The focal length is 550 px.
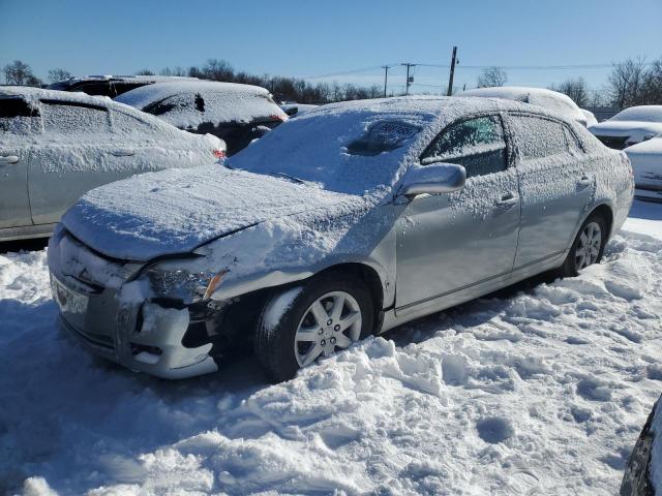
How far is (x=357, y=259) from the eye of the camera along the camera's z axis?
287 cm

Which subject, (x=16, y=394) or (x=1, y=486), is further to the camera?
(x=16, y=394)

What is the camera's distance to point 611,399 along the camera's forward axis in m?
2.80

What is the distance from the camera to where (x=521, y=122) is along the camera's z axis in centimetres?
391

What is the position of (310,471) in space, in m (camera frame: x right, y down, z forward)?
(-0.08, 0.90, 2.19)

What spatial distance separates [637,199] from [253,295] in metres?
7.71

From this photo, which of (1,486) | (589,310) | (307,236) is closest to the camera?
(1,486)

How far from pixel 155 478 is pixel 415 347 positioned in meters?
1.64

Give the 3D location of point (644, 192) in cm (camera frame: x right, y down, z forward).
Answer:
(467, -82, 813)

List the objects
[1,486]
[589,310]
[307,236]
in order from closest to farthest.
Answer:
1. [1,486]
2. [307,236]
3. [589,310]

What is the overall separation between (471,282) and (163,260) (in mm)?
1987

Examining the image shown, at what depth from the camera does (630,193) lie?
16.1ft

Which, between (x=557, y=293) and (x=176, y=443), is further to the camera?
(x=557, y=293)

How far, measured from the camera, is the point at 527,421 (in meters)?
2.58

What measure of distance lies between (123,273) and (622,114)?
44.1 ft

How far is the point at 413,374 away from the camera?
116 inches

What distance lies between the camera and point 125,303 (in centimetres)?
246

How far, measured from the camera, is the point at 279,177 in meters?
3.38

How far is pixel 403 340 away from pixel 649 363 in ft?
4.69

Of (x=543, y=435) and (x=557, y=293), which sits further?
(x=557, y=293)

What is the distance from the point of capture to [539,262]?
4078 mm

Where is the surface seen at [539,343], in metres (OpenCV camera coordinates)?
(1.31, 0.60, 3.43)

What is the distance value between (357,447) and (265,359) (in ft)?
2.06
